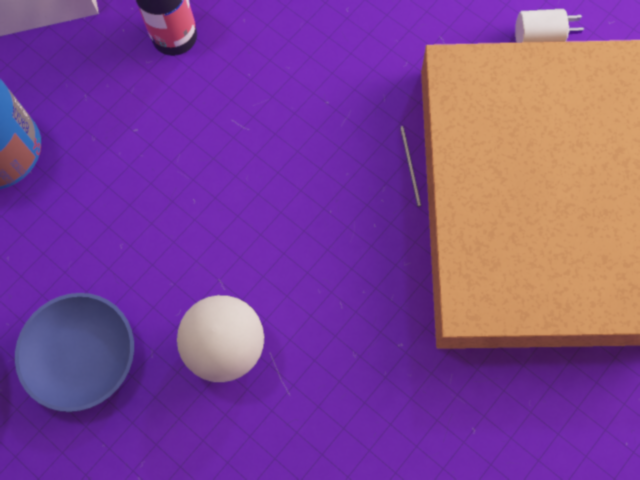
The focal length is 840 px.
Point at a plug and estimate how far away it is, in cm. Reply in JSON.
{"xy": [544, 26], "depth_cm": 73.4}
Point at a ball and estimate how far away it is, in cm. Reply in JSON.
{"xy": [220, 338], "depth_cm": 61.9}
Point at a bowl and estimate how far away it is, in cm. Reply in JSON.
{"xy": [74, 352], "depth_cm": 68.2}
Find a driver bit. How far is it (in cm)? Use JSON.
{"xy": [410, 166], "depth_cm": 72.6}
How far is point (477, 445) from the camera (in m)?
0.66
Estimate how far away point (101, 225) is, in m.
0.72
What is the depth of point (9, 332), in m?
0.69
